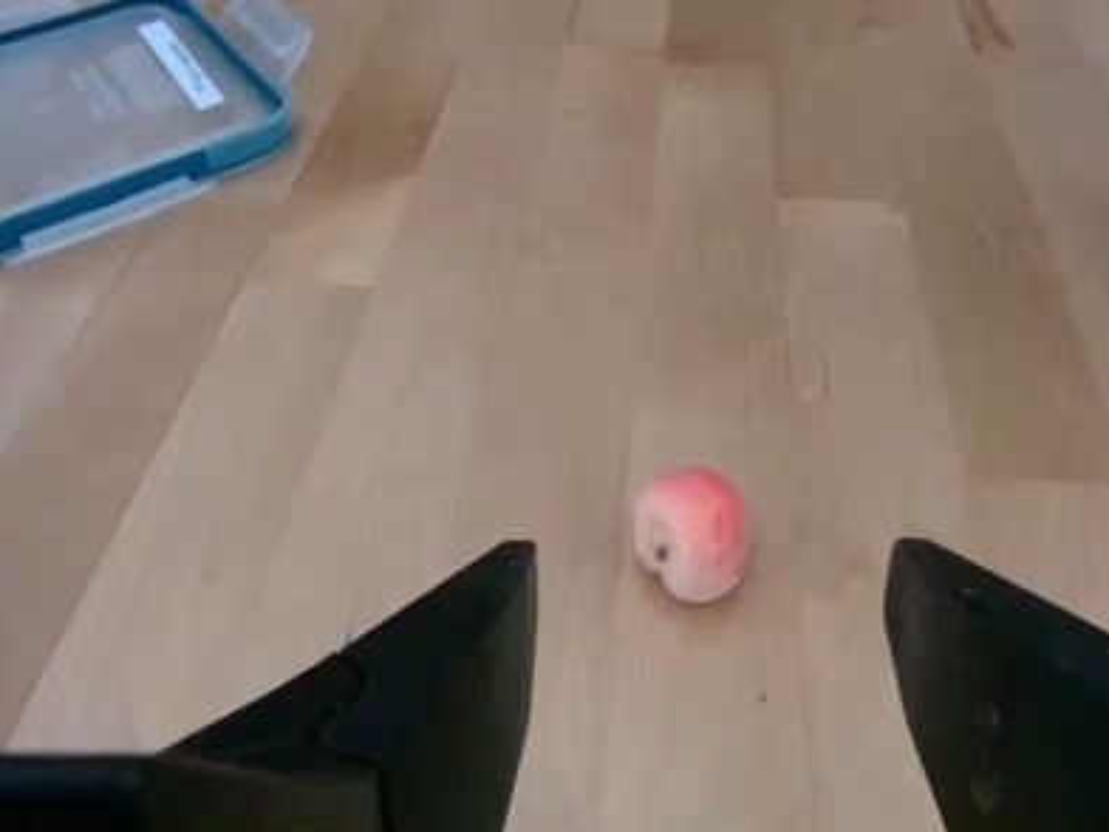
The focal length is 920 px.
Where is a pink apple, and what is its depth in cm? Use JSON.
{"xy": [691, 533], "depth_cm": 22.0}
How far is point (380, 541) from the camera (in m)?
0.246
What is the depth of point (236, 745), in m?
0.062
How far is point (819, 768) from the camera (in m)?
0.204
